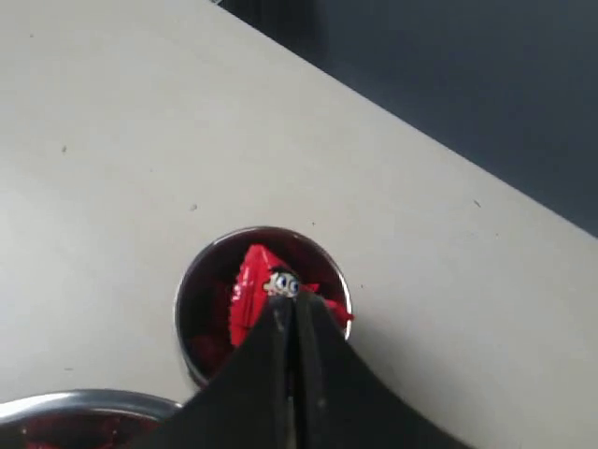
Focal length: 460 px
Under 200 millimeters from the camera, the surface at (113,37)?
nope
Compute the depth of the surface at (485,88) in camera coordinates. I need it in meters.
Estimated at 0.622 meters.
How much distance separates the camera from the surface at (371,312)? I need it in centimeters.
Estimated at 25.1 centimeters.
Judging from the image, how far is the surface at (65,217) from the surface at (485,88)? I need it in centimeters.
I'd say 55.0 centimeters.
